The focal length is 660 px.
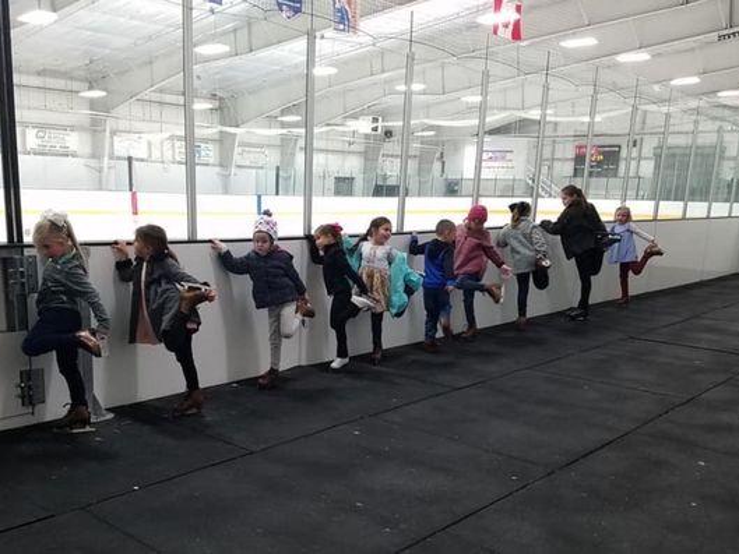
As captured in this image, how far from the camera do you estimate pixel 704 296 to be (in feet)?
34.4

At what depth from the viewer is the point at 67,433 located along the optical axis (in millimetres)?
3922

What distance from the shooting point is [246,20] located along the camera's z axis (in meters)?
5.25

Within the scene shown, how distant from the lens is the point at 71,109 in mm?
6733

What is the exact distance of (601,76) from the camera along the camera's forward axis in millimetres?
8961

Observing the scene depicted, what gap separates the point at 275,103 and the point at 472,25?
5078 millimetres

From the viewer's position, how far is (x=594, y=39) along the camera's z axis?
51.7 feet

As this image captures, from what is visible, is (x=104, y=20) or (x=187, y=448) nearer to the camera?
(x=187, y=448)

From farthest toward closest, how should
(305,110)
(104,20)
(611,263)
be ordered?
(611,263) → (104,20) → (305,110)

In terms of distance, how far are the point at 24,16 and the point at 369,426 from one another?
3450mm

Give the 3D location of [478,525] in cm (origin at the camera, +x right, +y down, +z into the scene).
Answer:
(49, 112, 298)

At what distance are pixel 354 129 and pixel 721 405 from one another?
4.99 metres

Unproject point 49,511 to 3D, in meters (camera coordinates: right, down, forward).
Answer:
(-1.43, 1.05, 2.98)

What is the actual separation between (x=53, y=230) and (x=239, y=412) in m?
1.62

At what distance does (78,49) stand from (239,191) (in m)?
2.69

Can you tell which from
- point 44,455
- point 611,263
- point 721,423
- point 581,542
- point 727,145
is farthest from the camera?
point 727,145

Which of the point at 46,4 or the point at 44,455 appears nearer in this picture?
the point at 44,455

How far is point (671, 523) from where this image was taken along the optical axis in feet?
10.0

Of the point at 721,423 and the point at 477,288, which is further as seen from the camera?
the point at 477,288

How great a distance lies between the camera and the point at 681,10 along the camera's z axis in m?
14.6

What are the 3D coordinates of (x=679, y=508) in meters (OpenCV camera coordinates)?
(1.51, 1.13, 3.21)

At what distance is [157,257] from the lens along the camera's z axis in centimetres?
421

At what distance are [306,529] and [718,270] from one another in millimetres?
12493
